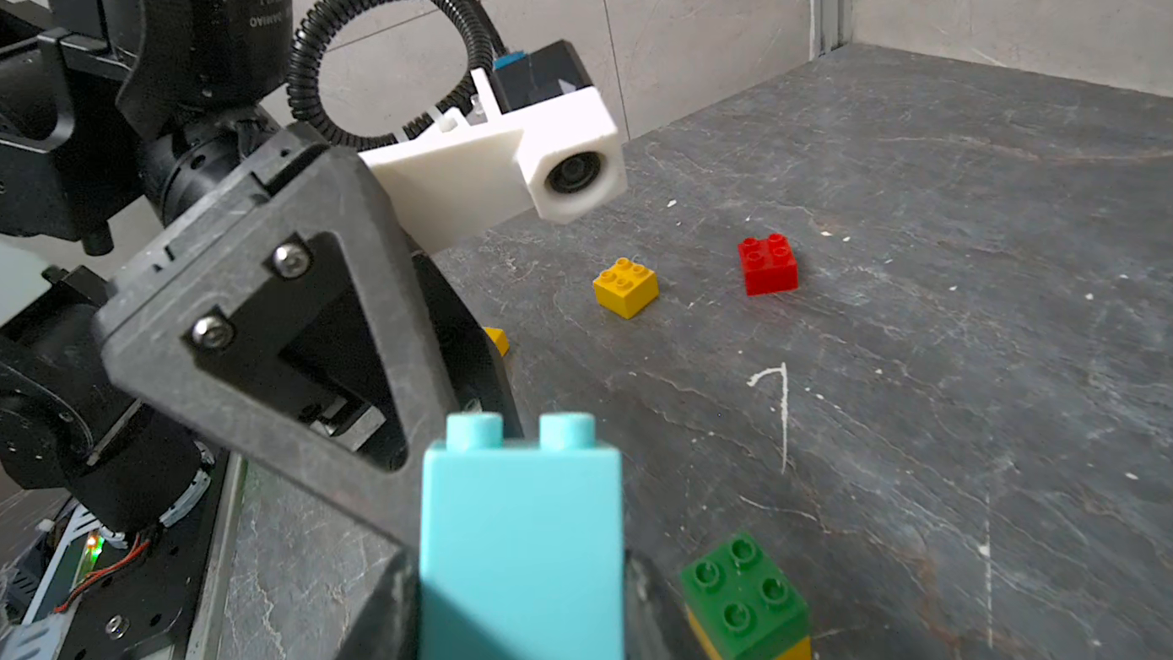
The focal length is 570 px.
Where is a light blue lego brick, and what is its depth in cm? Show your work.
Location: (518, 505)
Edges: (421, 578), (622, 578)
Apparent span = 622 - 421 = 201 px
Real span: about 3.0 cm
Distance = focal length * real span / apparent span = 570 * 3.0 / 201 = 8.5 cm
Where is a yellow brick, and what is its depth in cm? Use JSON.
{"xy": [624, 288], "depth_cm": 39.0}
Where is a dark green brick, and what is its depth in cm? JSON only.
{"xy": [748, 608], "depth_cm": 19.4}
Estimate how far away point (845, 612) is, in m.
0.222
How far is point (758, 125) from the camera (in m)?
0.572
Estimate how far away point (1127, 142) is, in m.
0.389
